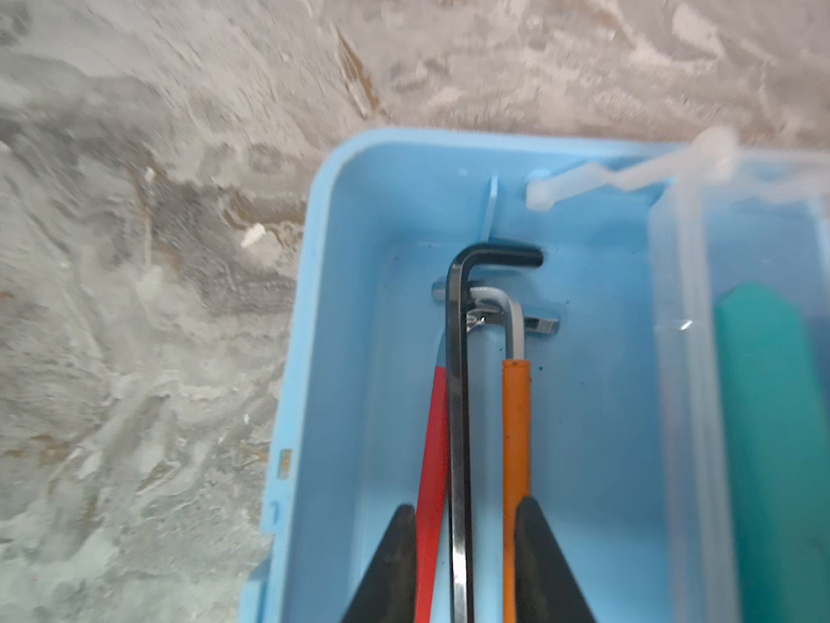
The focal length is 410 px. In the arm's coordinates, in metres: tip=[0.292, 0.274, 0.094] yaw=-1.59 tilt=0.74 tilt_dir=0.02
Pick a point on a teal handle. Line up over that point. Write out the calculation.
Teal handle: at (769, 440)
Going straight down, the gripper lands at: (457, 479)
Gap right in the picture ~ 0.074 m
Gap up in the picture ~ 0.017 m
Picture right, in the arm's axes = (cos(yaw), sin(yaw)) = (cos(-1.59), sin(-1.59)) = (-0.019, -1.000)
Picture up, in the arm's axes = (-sin(yaw), cos(yaw)) = (1.000, -0.019)
Move = gap right * picture right + gap up * picture up = 0.074 * (-0.019, -1.000) + 0.017 * (1.000, -0.019) = (0.016, -0.074) m
New position = tip + move = (0.292, 0.274) + (0.016, -0.074) = (0.308, 0.200) m
Distance to move = sqrt(0.016**2 + (-0.074)**2) = 0.076 m
Lined up before the move (within 0.02 m)? 0.076 >= 0.02, so no
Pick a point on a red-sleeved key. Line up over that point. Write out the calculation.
Red-sleeved key: at (432, 440)
Going straight down, the gripper lands at: (457, 479)
Gap right in the picture ~ -0.010 m
Gap up in the picture ~ 0.014 m
Picture right, in the arm's axes = (cos(yaw), sin(yaw)) = (cos(-1.59), sin(-1.59)) = (-0.019, -1.000)
Picture up, in the arm's axes = (-sin(yaw), cos(yaw)) = (1.000, -0.019)
Move = gap right * picture right + gap up * picture up = -0.010 * (-0.019, -1.000) + 0.014 * (1.000, -0.019) = (0.014, 0.010) m
New position = tip + move = (0.292, 0.274) + (0.014, 0.010) = (0.306, 0.284) m
Distance to move = sqrt(0.014**2 + 0.010**2) = 0.017 m
Lined up before the move (within 0.02 m)? 0.017 < 0.02, so yes
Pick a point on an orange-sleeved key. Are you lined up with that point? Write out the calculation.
Orange-sleeved key: at (516, 427)
Going straight down, the gripper lands at: (457, 479)
Gap right in the picture ~ 0.023 m
Gap up in the picture ~ 0.018 m
Picture right, in the arm's axes = (cos(yaw), sin(yaw)) = (cos(-1.59), sin(-1.59)) = (-0.019, -1.000)
Picture up, in the arm's axes = (-sin(yaw), cos(yaw)) = (1.000, -0.019)
Move = gap right * picture right + gap up * picture up = 0.023 * (-0.019, -1.000) + 0.018 * (1.000, -0.019) = (0.018, -0.023) m
New position = tip + move = (0.292, 0.274) + (0.018, -0.023) = (0.310, 0.251) m
Distance to move = sqrt(0.018**2 + (-0.023)**2) = 0.029 m
Lined up (within 0.02 m)? 0.029 >= 0.02, so no
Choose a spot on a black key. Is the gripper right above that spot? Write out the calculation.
Black key: at (456, 377)
Going straight down, the gripper lands at: (457, 479)
Gap right in the picture ~ -0.001 m
Gap up in the picture ~ 0.037 m
Picture right, in the arm's axes = (cos(yaw), sin(yaw)) = (cos(-1.59), sin(-1.59)) = (-0.019, -1.000)
Picture up, in the arm's axes = (-sin(yaw), cos(yaw)) = (1.000, -0.019)
Move = gap right * picture right + gap up * picture up = -0.001 * (-0.019, -1.000) + 0.037 * (1.000, -0.019) = (0.037, 0.000) m
New position = tip + move = (0.292, 0.274) + (0.037, 0.000) = (0.329, 0.274) m
Distance to move = sqrt(0.037**2 + 0.000**2) = 0.037 m
Lined up (within 0.02 m)? 0.037 >= 0.02, so no
